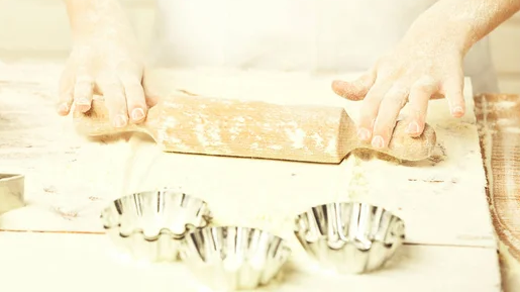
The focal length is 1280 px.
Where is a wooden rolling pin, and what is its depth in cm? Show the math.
Pixel: (252, 130)
Edge pixels: (74, 115), (434, 142)
Size in pixels = √((434 − 74)² + (142 − 115)²) = 361 px
True size ≈ 38.6 cm
Distance = focal length × true size / size in pixels = 1280 × 38.6 / 361 = 136.9 cm
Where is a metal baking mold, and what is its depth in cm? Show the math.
Pixel: (349, 235)
Edge pixels: (294, 231), (404, 239)
Size in pixels = √((404 − 294)² + (239 − 231)²) = 110 px
True size ≈ 10.1 cm
Distance = focal length × true size / size in pixels = 1280 × 10.1 / 110 = 117.5 cm
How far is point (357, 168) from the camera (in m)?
1.345
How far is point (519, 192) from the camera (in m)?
1.347
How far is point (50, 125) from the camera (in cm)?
146.6
